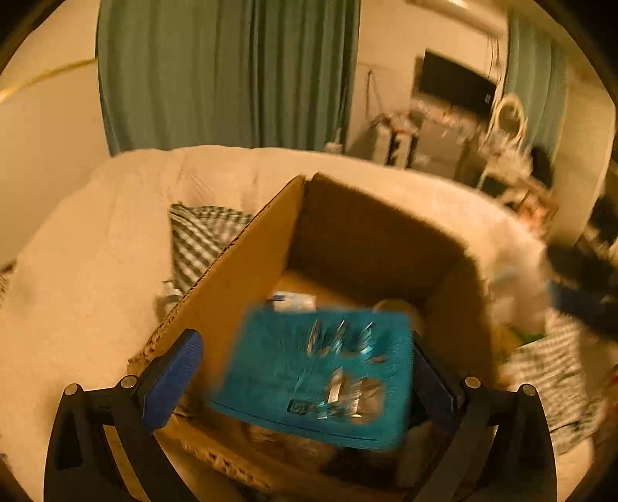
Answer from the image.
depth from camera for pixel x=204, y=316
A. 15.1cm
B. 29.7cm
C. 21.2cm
A.
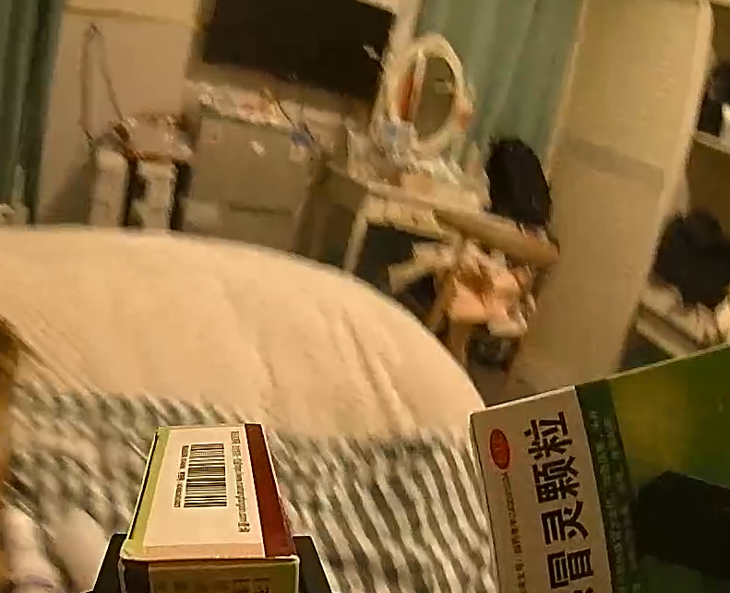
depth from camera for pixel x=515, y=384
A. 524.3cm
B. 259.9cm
B.
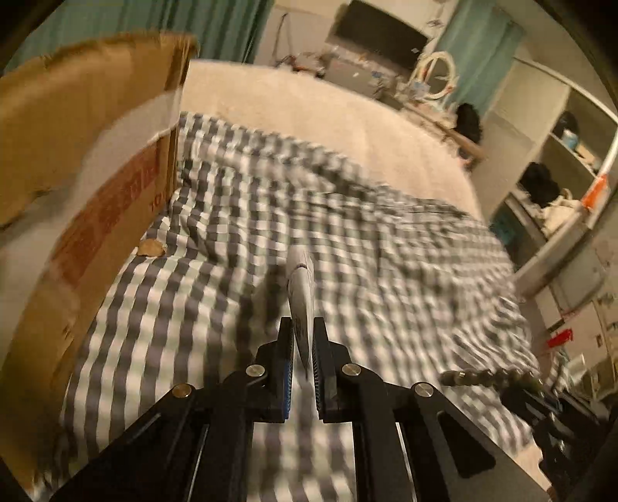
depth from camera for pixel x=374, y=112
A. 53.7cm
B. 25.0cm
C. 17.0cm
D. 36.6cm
D.
